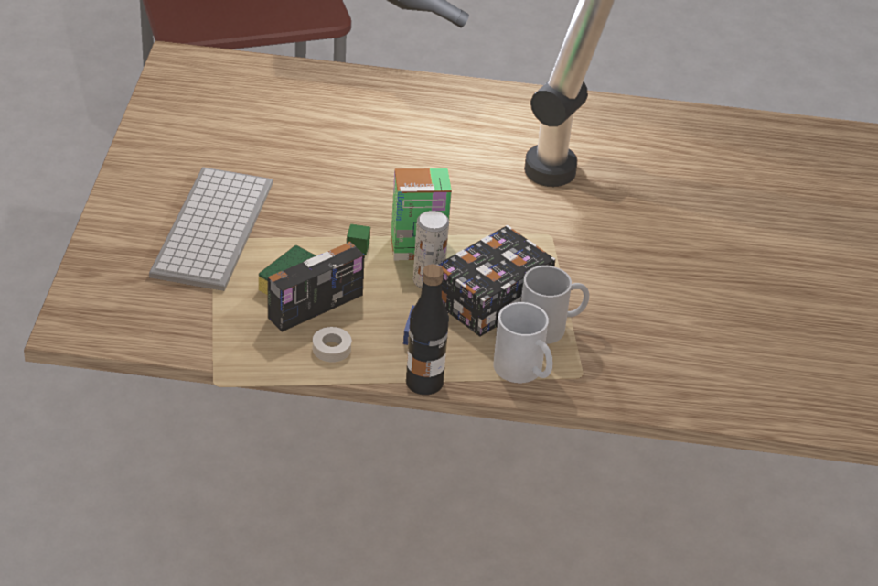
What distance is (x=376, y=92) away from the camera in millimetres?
3441

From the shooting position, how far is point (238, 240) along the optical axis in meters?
3.055

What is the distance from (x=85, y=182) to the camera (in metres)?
4.276

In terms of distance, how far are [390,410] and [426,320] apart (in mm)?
1057

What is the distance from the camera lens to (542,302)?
9.423 feet

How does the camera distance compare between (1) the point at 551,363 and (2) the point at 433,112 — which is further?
(2) the point at 433,112

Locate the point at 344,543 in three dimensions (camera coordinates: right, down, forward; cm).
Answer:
(-18.3, 48.4, 348.2)

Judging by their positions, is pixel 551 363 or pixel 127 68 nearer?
pixel 551 363

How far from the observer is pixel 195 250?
302.8 cm

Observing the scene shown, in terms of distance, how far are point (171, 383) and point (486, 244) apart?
41.59 inches

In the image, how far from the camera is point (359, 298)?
2.988 metres

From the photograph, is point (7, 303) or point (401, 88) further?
point (7, 303)

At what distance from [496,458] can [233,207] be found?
87.7 cm

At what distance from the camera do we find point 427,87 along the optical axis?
346.3 cm

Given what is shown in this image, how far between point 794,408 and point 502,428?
3.256 feet

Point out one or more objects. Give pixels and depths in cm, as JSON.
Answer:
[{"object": "mug", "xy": [521, 343], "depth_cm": 280.2}]

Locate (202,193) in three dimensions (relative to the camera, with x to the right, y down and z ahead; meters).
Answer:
(-0.413, -0.173, 3.145)

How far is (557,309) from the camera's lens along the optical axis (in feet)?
9.465
